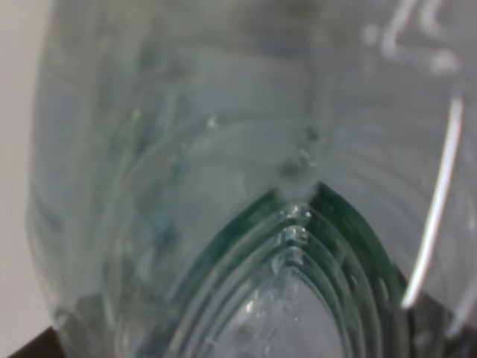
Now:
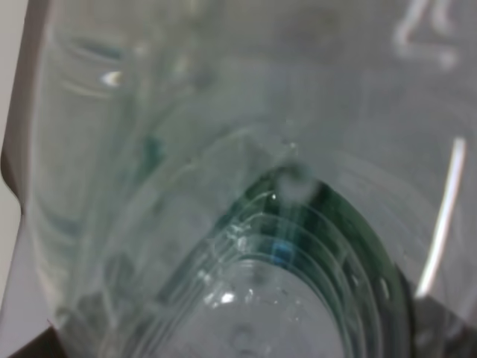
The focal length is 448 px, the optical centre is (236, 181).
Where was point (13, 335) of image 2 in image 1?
out of view
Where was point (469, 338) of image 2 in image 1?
on the gripper
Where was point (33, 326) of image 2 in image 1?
out of view
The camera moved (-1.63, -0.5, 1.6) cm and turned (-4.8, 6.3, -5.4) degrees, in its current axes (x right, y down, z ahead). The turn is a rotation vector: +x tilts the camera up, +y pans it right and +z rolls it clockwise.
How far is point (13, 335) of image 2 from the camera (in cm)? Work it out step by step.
In image 1: out of view, so can't triangulate
Depth ≈ 33.1 cm
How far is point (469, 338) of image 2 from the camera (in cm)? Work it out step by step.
In image 1: it moves with the camera, so can't triangulate
Depth ≈ 8.4 cm
